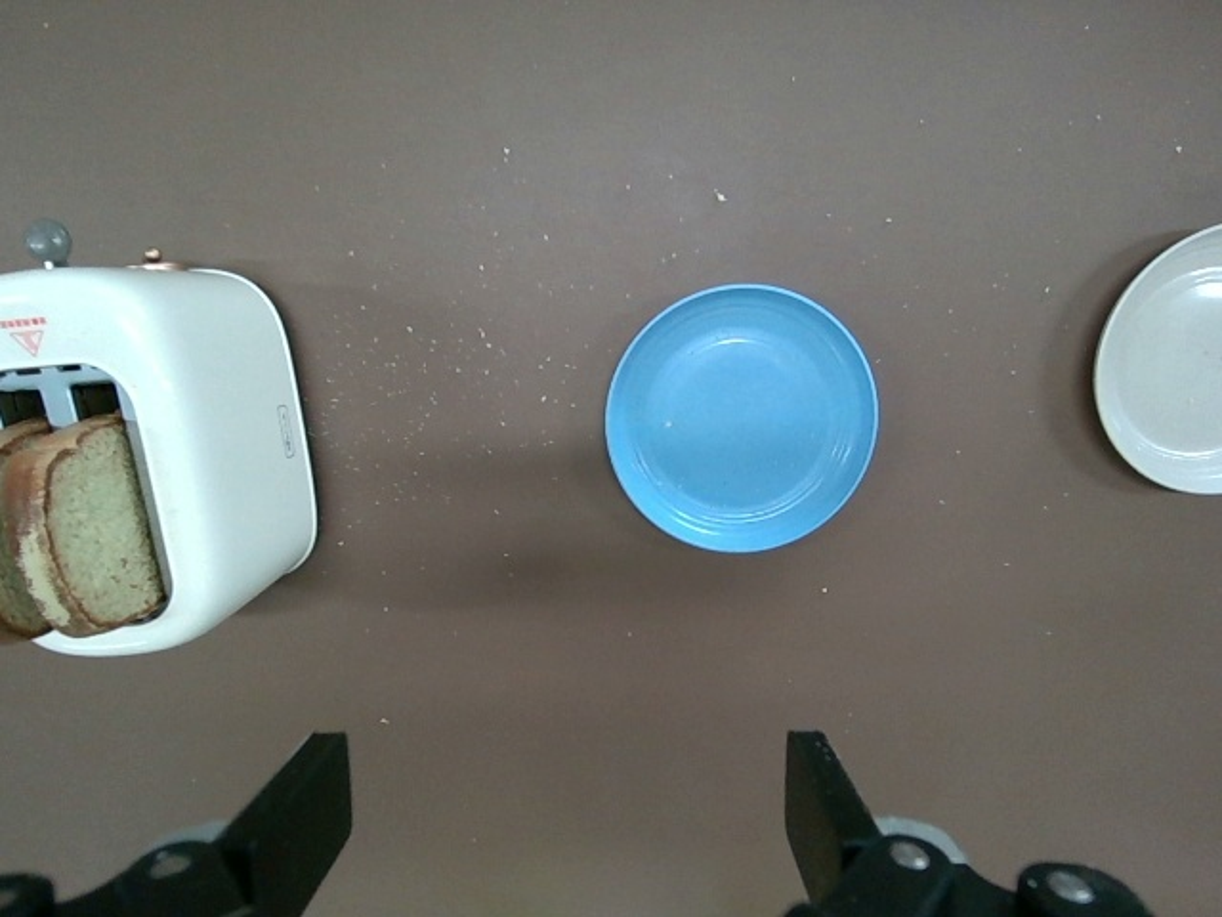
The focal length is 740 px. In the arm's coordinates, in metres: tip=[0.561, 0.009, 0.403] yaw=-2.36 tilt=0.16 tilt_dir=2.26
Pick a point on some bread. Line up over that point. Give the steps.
Bread: at (69, 491)
Where the gripper would land: (610, 423)
Gap right in the image ≈ -0.262 m
Gap up in the image ≈ 0.007 m (measured parallel to the ground, though from here the point appears below the landing spot)
Image right, in the arm's axes = (cos(yaw), sin(yaw)) = (cos(-2.36), sin(-2.36)) = (-0.710, -0.704)
Image up, in the arm's axes = (-sin(yaw), cos(yaw)) = (0.704, -0.710)
Move = gap right * image right + gap up * image up = -0.262 * (-0.710, -0.704) + 0.007 * (0.704, -0.710) = (0.191, 0.179) m
Target = tip + move = (0.561, 0.009) + (0.191, 0.179) = (0.752, 0.188) m
Distance to move = sqrt(0.191^2 + 0.179^2) = 0.262 m
Lined up to begin with (within 0.02 m)? 0.262 >= 0.02, so no
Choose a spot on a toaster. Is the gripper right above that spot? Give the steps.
Toaster: at (176, 348)
Where the gripper would land: (610, 423)
Gap right in the image ≈ -0.237 m
Gap up in the image ≈ 0.071 m
Image right, in the arm's axes = (cos(yaw), sin(yaw)) = (cos(-2.36), sin(-2.36)) = (-0.710, -0.704)
Image up, in the arm's axes = (-sin(yaw), cos(yaw)) = (0.704, -0.710)
Move = gap right * image right + gap up * image up = -0.237 * (-0.710, -0.704) + 0.071 * (0.704, -0.710) = (0.218, 0.116) m
Target = tip + move = (0.561, 0.009) + (0.218, 0.116) = (0.779, 0.125) m
Distance to move = sqrt(0.218^2 + 0.116^2) = 0.247 m
Lined up (within 0.02 m)? 0.247 >= 0.02, so no
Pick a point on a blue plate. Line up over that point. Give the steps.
Blue plate: at (745, 400)
Where the gripper would land: (610, 423)
Gap right in the image ≈ 0.101 m
Gap up in the image ≈ 0.012 m
Image right, in the arm's axes = (cos(yaw), sin(yaw)) = (cos(-2.36), sin(-2.36)) = (-0.710, -0.704)
Image up, in the arm's axes = (-sin(yaw), cos(yaw)) = (0.704, -0.710)
Move = gap right * image right + gap up * image up = 0.101 * (-0.710, -0.704) + 0.012 * (0.704, -0.710) = (-0.063, -0.080) m
Target = tip + move = (0.561, 0.009) + (-0.063, -0.080) = (0.498, -0.071) m
Distance to move = sqrt((-0.063)^2 + (-0.080)^2) = 0.102 m
Lined up to begin with (within 0.02 m)? 0.102 >= 0.02, so no
